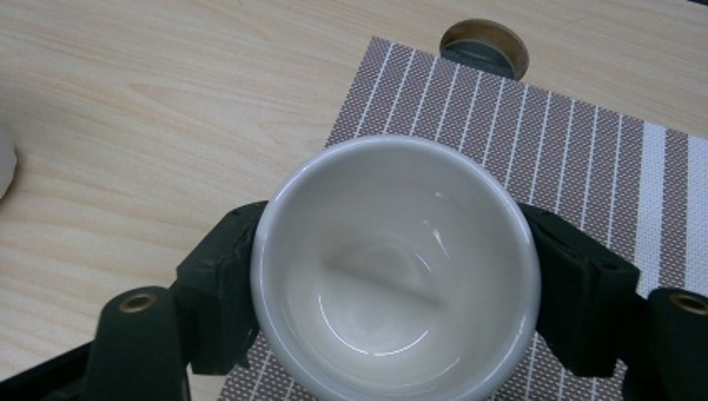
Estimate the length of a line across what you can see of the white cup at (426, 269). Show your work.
True span ≈ 6.3 cm
Opposite edges: (252, 269), (538, 269)
Span in the image = 538 − 252 = 286 px
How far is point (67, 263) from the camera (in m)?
0.15
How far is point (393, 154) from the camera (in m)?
0.09
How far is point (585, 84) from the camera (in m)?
0.20
